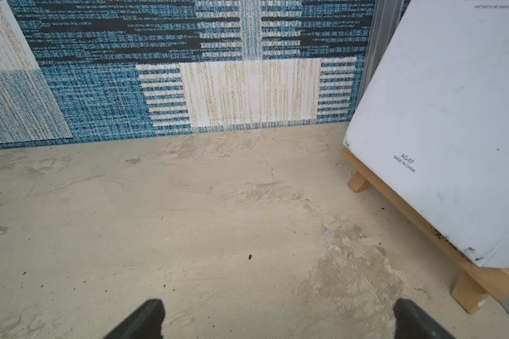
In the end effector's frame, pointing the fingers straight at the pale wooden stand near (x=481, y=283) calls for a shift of 14.8 centimeters right and 5.6 centimeters down.
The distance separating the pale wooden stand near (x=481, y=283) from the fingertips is 17.1 centimeters.
